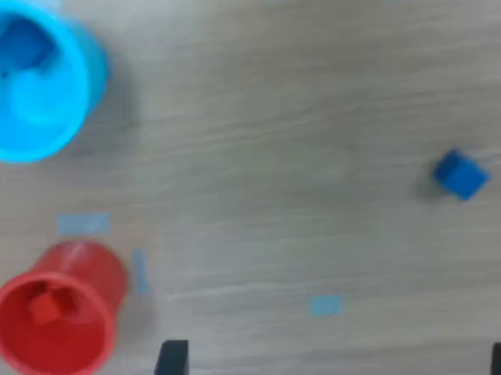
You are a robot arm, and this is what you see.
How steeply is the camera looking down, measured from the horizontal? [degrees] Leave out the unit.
69
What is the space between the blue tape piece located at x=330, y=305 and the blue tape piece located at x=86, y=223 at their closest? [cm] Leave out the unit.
18
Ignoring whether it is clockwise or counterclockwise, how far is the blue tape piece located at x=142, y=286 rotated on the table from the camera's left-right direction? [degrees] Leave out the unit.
86
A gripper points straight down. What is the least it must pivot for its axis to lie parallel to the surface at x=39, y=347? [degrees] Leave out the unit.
4
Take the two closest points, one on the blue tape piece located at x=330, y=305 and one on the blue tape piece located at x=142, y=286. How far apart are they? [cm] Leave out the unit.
14
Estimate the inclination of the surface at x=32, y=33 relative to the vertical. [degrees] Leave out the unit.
66
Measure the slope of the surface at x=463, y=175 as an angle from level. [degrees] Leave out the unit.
2
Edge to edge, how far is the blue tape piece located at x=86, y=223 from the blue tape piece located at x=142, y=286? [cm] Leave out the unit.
3
